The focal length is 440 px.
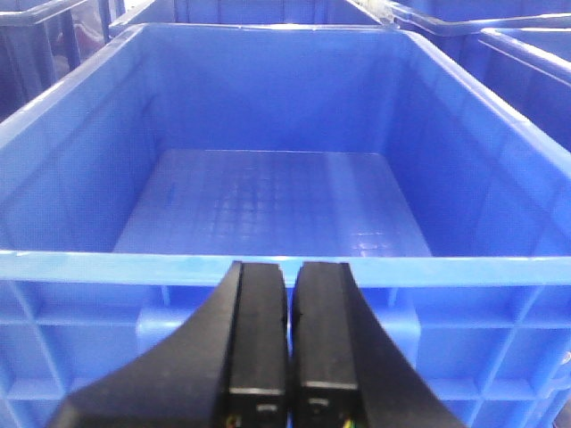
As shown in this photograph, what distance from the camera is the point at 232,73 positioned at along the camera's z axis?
1.715 feet

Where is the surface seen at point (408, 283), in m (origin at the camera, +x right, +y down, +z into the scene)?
(0.048, 0.033, 0.160)

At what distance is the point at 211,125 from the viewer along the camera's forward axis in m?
0.55

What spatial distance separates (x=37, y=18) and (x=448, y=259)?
565 millimetres

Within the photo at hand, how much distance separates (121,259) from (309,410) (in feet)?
0.36

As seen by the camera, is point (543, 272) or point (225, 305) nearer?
point (225, 305)

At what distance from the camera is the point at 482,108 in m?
0.31

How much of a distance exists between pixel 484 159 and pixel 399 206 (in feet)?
0.54

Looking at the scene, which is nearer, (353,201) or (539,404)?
(539,404)

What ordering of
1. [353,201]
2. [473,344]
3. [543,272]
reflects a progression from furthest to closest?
[353,201], [473,344], [543,272]

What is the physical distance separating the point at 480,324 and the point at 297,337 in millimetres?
123

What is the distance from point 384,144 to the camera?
55.6cm

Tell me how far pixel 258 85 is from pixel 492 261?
408 mm

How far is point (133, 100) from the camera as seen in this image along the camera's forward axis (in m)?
0.44

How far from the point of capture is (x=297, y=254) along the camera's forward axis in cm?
40.4

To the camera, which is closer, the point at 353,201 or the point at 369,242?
the point at 369,242

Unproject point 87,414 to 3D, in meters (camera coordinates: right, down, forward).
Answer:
(-0.023, 0.027, 0.055)

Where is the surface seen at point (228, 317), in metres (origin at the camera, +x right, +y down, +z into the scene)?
(-0.009, 0.025, 0.088)

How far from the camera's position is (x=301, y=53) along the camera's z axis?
513mm

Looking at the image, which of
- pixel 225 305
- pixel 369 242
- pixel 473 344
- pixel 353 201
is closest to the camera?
pixel 225 305

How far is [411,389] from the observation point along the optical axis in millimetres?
71

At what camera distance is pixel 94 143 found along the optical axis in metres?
0.35

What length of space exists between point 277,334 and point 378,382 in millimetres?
22
